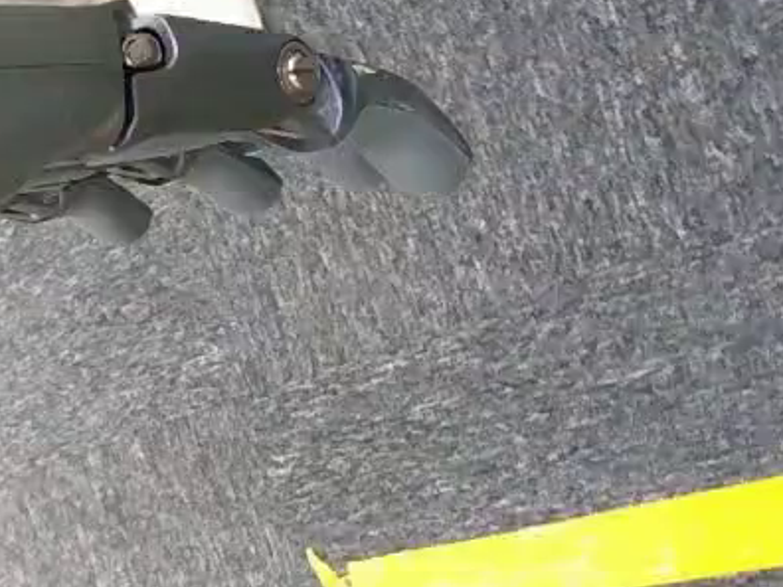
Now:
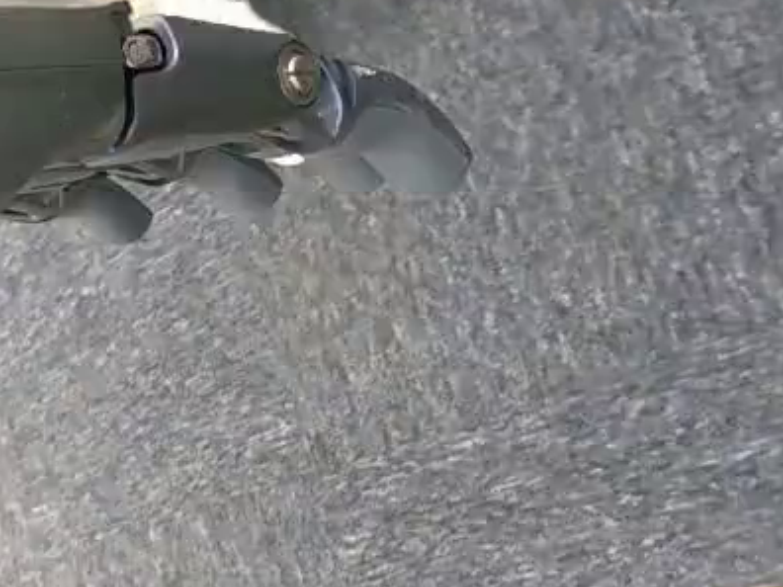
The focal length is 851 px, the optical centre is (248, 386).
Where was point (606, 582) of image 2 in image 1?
[514, 494]
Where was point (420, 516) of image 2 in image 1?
[345, 436]
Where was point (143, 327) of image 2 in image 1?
[79, 254]
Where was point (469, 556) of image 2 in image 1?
[390, 473]
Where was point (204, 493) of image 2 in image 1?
[141, 417]
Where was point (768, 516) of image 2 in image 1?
[659, 431]
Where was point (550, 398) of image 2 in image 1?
[466, 321]
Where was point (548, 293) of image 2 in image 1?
[465, 220]
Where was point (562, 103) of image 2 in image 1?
[481, 33]
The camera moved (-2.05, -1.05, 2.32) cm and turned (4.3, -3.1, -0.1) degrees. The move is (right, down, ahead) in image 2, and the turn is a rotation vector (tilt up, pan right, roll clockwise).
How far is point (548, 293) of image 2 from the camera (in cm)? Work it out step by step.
In image 1: (465, 220)
Lens distortion: small
Corrected for the turn = (465, 220) rotated by (-4.3, 3.1, 0.1) degrees = (512, 284)
Disparity in x = 512 - 548 = -36 px
Pixels from centre = 512 - 248 = 264 px
Depth = (focal length * move right - pixels from centre * move ahead) / disparity = (851 * (-2.05) - 264 * 2.32) / (-36) = (-1744.55 - 612.48) / (-36) = -2357.03 / (-36) = 65.5 cm
